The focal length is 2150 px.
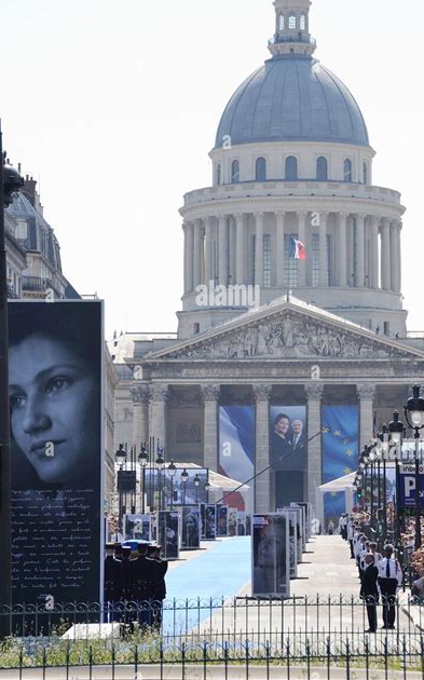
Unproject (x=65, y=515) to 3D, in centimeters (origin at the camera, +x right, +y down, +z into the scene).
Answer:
(-209, 250, 3071)

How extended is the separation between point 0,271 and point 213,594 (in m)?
23.8

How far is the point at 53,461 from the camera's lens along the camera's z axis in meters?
30.7

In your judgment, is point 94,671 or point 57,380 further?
point 57,380

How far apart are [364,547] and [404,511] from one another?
13.0ft

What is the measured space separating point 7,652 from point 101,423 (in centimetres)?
659

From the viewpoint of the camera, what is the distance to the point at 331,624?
35460mm

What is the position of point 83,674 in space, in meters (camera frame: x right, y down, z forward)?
(-1.38, 3.58, 23.13)

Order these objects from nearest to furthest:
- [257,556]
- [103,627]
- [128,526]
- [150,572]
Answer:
[103,627]
[150,572]
[257,556]
[128,526]

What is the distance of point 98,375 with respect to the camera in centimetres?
3080

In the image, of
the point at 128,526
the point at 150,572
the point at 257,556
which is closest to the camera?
the point at 150,572

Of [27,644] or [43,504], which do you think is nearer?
[27,644]

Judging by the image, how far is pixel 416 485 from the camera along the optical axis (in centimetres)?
5181

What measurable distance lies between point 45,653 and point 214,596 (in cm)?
2490

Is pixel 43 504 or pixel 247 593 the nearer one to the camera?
pixel 43 504

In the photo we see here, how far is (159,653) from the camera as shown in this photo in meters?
24.9

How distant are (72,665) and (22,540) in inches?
280

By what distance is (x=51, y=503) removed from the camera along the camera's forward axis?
3069cm

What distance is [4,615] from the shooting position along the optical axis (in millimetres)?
25826

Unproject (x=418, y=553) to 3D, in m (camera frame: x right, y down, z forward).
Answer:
(4.02, 4.16, 42.00)

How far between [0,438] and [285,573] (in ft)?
63.4

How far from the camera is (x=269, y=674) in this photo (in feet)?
73.9

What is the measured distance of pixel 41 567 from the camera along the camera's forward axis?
1211 inches
